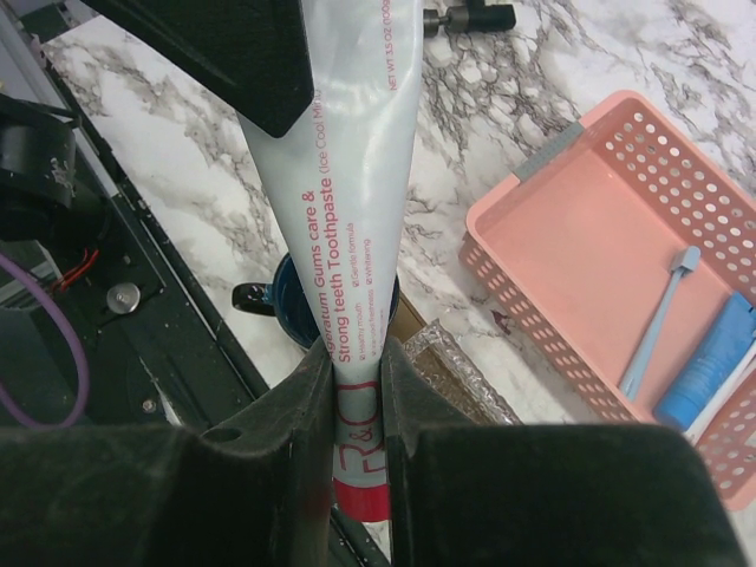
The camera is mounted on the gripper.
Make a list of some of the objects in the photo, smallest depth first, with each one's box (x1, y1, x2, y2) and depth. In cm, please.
1. dark blue mug: [232, 254, 399, 348], 33.3 cm
2. blue tube: [654, 292, 756, 431], 41.7 cm
3. blue toothbrush: [620, 246, 700, 400], 43.6 cm
4. pink plastic basket: [461, 91, 756, 509], 45.8 cm

